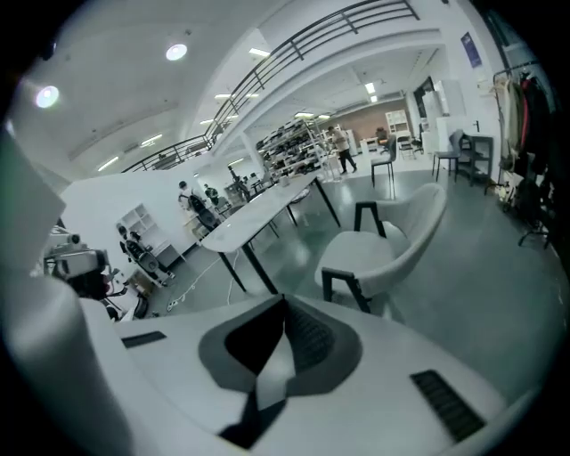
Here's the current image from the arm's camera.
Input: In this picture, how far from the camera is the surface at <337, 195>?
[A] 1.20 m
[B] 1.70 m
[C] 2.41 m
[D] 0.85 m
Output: [C]
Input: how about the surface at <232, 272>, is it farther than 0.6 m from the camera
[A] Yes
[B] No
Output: [A]
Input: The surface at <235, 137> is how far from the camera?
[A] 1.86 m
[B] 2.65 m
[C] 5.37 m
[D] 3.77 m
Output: [D]
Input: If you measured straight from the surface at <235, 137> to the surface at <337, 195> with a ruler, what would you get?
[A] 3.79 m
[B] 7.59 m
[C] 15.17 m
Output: [A]
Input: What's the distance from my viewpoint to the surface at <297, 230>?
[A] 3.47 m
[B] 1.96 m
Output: [B]
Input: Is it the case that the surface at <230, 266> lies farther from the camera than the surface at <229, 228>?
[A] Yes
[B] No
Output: [A]
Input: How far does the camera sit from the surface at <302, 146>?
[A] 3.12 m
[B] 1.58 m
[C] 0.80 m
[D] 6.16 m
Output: [A]
